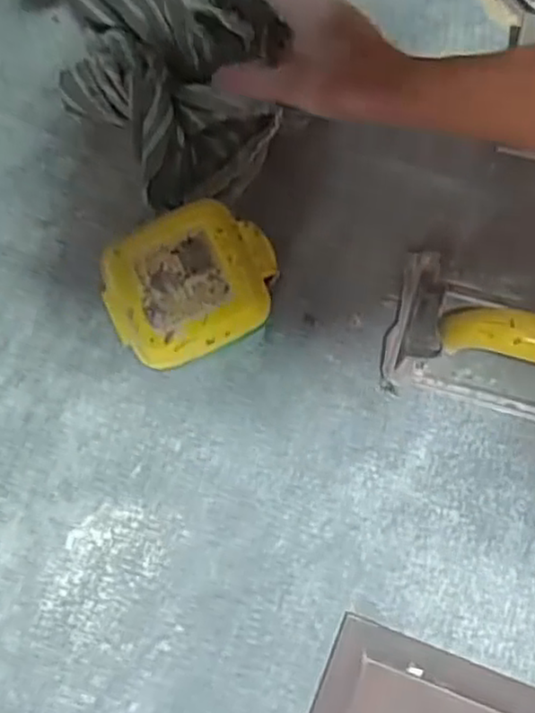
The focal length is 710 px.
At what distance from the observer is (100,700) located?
48.7 cm

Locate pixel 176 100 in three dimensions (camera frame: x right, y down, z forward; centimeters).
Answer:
(-6.8, -19.4, 55.1)

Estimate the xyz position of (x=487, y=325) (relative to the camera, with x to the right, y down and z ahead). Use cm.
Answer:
(15.3, -2.1, 48.3)

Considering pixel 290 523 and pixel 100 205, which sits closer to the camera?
pixel 290 523

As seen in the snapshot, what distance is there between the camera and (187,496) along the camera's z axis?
519 millimetres

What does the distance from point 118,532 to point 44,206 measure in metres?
0.27

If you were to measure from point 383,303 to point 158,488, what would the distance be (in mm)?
220

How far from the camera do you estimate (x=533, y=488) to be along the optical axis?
0.51 meters

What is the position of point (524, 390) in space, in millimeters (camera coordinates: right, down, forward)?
(194, 25, 520)

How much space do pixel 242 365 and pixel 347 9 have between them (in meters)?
0.26

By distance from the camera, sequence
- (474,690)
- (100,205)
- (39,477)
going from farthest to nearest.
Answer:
1. (100,205)
2. (39,477)
3. (474,690)

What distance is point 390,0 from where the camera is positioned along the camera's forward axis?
0.63 meters

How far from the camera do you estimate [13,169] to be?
0.60 meters

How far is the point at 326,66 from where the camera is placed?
0.48m

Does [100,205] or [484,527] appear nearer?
[484,527]

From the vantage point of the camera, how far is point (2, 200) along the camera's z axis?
0.59 meters

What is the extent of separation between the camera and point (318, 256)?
57.6 cm

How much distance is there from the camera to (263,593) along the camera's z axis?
1.631ft

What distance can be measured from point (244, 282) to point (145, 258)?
6.7 cm

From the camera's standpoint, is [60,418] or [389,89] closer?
[389,89]

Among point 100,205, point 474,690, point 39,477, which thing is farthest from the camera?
point 100,205

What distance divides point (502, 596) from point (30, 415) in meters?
0.37

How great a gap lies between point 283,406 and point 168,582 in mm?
148
